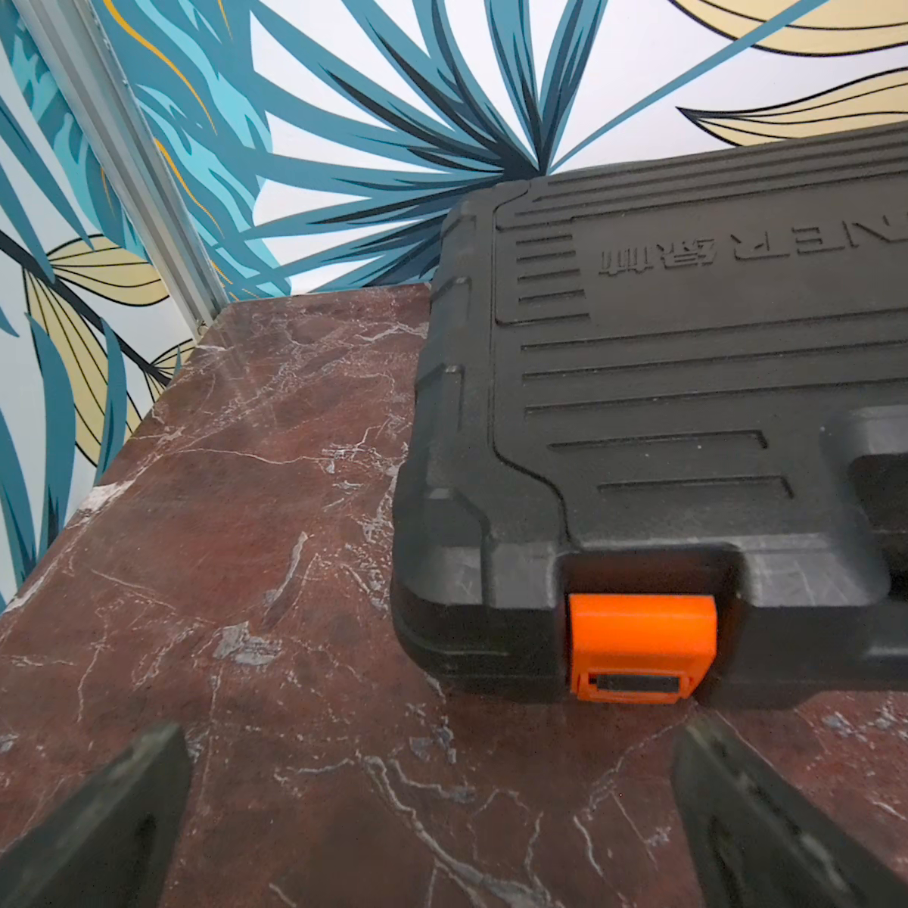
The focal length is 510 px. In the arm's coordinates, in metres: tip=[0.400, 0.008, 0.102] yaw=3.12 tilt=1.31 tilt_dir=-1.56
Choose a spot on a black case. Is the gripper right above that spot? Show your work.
Black case: pixel (787, 376)
Where the gripper would land: (470, 861)
Offset right in the picture ≈ 0.115 m
Offset up in the picture ≈ 0.099 m
Picture right, in the arm's axes = (cos(yaw), sin(yaw)) = (cos(3.12), sin(3.12)) = (-1.000, 0.022)
Picture up, in the arm's axes = (-sin(yaw), cos(yaw)) = (-0.022, -1.000)
Move = offset right * picture right + offset up * picture up = 0.115 * (-1.000, 0.022) + 0.099 * (-0.022, -1.000) = (-0.117, -0.096) m
New position = tip + move = (0.400, 0.008) + (-0.117, -0.096) = (0.283, -0.088) m
Distance to move = sqrt((-0.117)^2 + (-0.096)^2) = 0.151 m
Lined up (within 0.02 m)? 0.151 >= 0.02, so no
